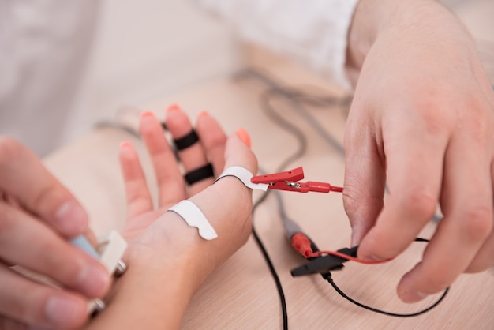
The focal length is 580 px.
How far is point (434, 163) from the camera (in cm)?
30.8
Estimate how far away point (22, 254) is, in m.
0.300
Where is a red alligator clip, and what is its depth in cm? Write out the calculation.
Position in the image: (292, 182)
Edge pixels: (252, 177), (342, 189)
Size in pixels = √((342 − 252)² + (189 − 177)²) = 91 px
Physical size ≈ 5.9 cm
Distance = focal length × physical size / size in pixels = 580 × 5.9 / 91 = 37.6 cm
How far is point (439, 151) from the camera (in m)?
0.310
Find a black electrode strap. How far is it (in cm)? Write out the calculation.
Position in the image: (200, 174)
Edge pixels: (185, 180), (212, 169)
Size in pixels = √((212 − 185)² + (180 − 169)²) = 29 px
Physical size ≈ 2.3 cm
Distance = focal length × physical size / size in pixels = 580 × 2.3 / 29 = 46.0 cm
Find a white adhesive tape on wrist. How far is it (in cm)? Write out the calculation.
Position in the image: (243, 177)
Edge pixels: (225, 170), (267, 188)
Size in pixels = √((267 − 225)² + (188 − 170)²) = 46 px
Physical size ≈ 3.1 cm
Distance = focal length × physical size / size in pixels = 580 × 3.1 / 46 = 39.1 cm
